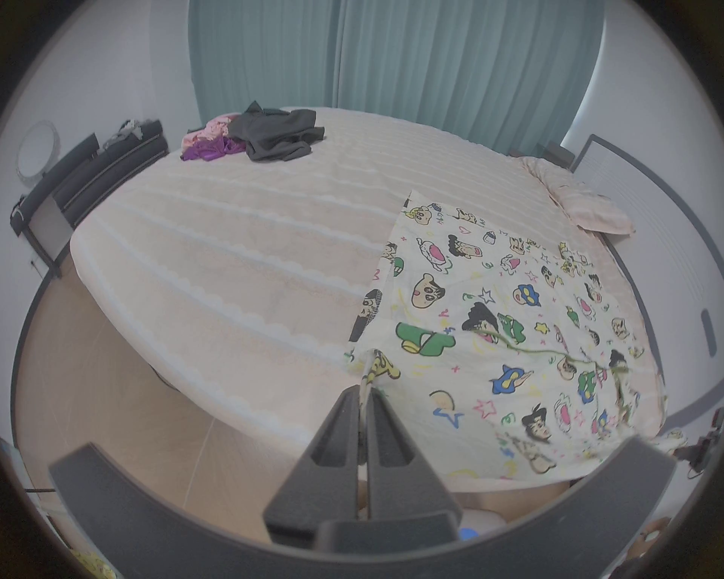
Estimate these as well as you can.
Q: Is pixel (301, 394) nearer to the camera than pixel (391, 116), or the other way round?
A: pixel (301, 394)
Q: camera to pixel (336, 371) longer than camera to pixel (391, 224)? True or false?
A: false
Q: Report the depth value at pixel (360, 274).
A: approximately 0.229 metres
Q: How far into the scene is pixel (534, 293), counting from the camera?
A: approximately 0.244 metres
